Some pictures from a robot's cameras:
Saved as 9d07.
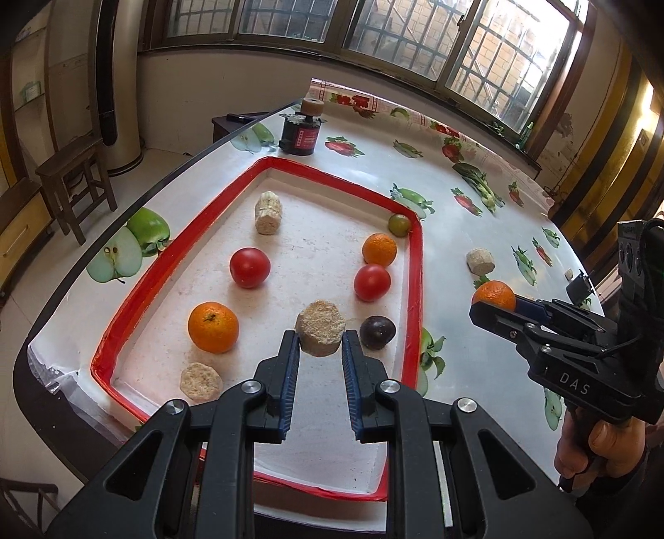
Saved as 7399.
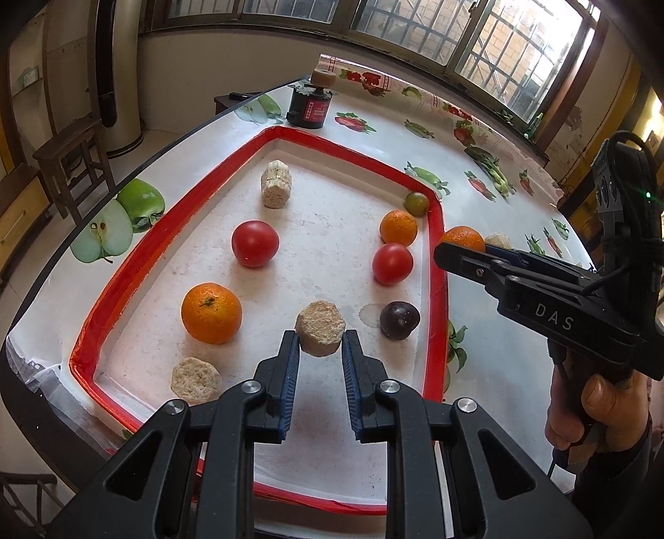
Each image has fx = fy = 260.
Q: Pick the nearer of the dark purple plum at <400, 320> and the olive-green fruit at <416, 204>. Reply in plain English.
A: The dark purple plum, I think.
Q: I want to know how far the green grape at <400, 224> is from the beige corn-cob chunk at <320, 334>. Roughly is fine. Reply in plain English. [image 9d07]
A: Straight line: 214 millimeters.
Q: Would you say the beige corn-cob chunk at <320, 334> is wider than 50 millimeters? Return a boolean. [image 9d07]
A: false
